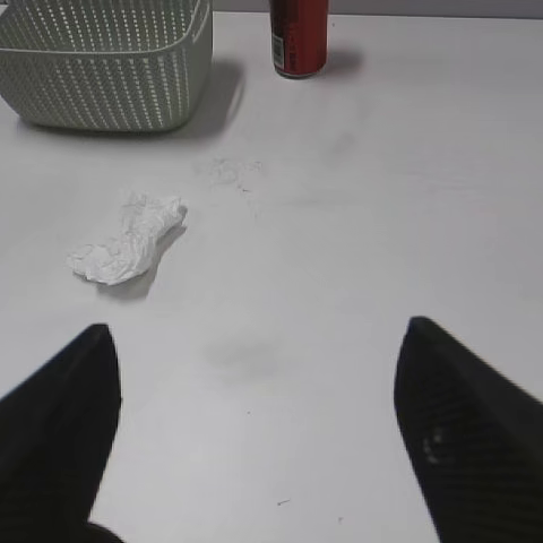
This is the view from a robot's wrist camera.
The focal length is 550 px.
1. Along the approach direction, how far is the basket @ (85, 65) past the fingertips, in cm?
37.2 cm
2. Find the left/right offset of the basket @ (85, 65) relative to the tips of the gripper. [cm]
left by 13.2 cm
